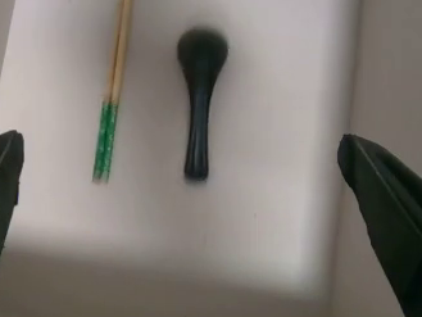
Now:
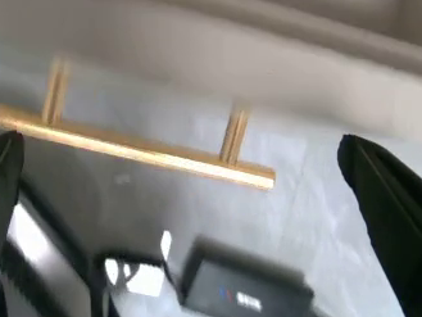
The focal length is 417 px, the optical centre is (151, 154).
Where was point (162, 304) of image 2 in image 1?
out of view
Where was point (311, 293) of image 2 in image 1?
out of view
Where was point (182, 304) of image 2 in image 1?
out of view
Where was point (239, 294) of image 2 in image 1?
out of view
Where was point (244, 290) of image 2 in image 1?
out of view
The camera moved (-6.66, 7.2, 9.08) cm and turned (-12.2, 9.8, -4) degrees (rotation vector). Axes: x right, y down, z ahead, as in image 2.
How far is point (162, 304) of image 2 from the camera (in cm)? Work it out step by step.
Match in image 1: out of view, so can't triangulate
Estimated depth ≈ 68.3 cm
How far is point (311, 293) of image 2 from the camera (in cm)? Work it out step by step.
Match in image 1: out of view, so can't triangulate
Estimated depth ≈ 68.3 cm
